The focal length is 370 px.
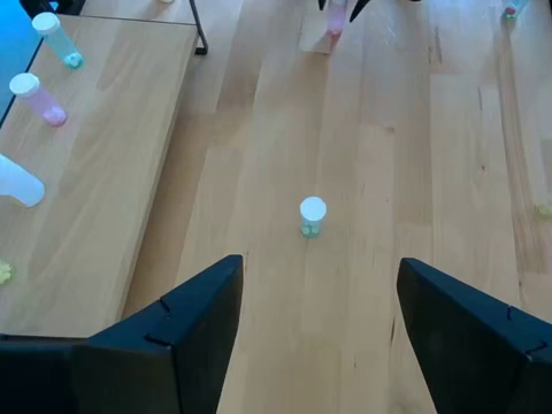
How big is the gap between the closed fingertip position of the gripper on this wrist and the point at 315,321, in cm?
30.2

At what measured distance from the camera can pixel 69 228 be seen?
0.39 m

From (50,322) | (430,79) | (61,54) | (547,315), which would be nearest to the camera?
(50,322)

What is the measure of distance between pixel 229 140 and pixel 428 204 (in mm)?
258

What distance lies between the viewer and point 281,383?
1.216 ft

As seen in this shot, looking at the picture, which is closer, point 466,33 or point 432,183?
point 432,183

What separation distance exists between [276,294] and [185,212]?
145 millimetres

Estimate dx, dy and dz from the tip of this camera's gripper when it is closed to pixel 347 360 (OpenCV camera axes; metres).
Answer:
(0.060, 0.137, 0.268)

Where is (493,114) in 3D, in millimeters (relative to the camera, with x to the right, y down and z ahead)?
(290, -123, 483)

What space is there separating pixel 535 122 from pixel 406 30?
22.1 centimetres

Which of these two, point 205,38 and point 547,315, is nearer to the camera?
point 547,315

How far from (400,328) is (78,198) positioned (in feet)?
1.21

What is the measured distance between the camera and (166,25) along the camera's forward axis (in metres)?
0.49

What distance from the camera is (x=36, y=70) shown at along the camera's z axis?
46.9 centimetres

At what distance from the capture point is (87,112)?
1.456 ft

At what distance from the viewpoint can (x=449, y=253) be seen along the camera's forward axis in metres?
0.41

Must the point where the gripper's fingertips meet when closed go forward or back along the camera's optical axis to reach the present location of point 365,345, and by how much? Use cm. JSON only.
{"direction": "forward", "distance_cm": 27.2}

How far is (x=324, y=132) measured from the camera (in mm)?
479

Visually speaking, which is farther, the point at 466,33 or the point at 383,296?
the point at 466,33

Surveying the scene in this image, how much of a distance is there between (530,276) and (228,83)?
0.44m

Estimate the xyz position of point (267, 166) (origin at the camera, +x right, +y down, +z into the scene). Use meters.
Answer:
(-0.010, -0.050, 0.463)

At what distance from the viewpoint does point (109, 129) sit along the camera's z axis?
43.4 centimetres

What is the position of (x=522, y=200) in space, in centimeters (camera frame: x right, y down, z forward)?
(29.8, -0.8, 43.6)

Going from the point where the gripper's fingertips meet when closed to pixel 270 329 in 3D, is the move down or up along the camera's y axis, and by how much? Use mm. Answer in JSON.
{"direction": "down", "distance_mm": 109}

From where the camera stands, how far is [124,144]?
1.401 ft

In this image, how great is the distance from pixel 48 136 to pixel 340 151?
0.34 metres

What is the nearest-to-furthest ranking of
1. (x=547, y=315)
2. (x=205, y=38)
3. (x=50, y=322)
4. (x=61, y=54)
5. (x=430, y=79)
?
(x=50, y=322)
(x=547, y=315)
(x=61, y=54)
(x=430, y=79)
(x=205, y=38)
